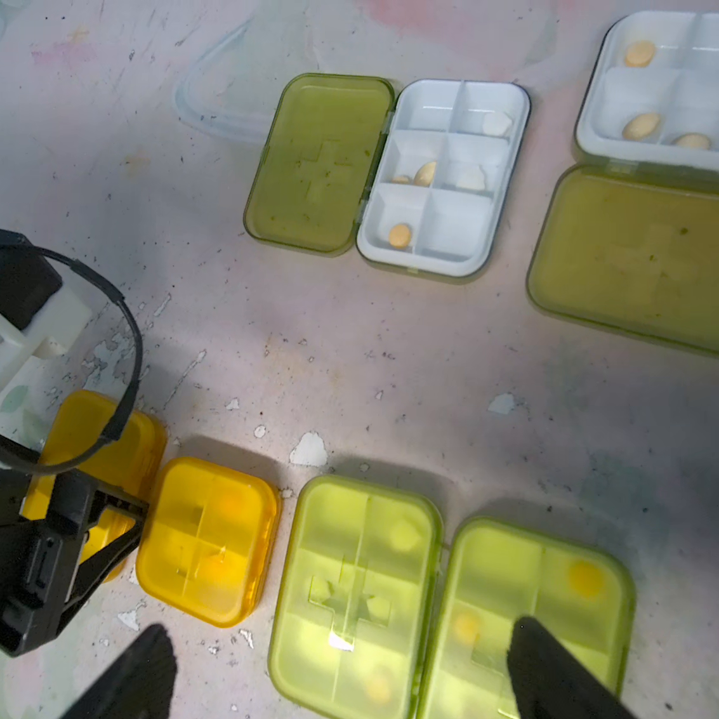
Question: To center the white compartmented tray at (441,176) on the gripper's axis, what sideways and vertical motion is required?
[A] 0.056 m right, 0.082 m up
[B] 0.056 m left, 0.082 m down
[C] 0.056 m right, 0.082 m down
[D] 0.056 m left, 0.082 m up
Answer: A

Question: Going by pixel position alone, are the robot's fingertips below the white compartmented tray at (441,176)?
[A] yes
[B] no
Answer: A

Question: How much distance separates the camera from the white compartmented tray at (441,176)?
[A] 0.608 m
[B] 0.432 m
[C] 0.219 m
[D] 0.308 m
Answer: C

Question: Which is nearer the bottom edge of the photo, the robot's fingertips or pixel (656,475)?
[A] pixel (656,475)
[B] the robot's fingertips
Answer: B

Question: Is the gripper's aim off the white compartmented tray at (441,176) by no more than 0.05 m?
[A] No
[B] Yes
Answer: A

